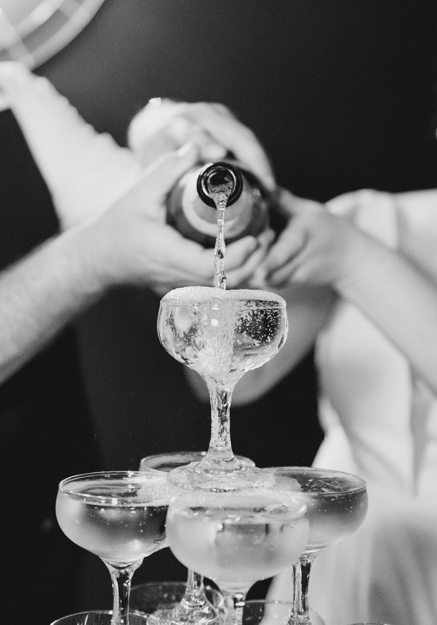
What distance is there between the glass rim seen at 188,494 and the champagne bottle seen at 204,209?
31.5cm

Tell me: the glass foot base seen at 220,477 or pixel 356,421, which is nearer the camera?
The glass foot base seen at 220,477

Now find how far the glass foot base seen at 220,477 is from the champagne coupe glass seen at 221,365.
7.7cm

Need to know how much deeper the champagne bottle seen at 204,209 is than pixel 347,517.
19.6cm

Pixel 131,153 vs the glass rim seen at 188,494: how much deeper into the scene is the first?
34.5cm

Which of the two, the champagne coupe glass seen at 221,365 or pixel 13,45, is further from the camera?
Pixel 13,45

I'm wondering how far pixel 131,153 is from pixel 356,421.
34.4cm

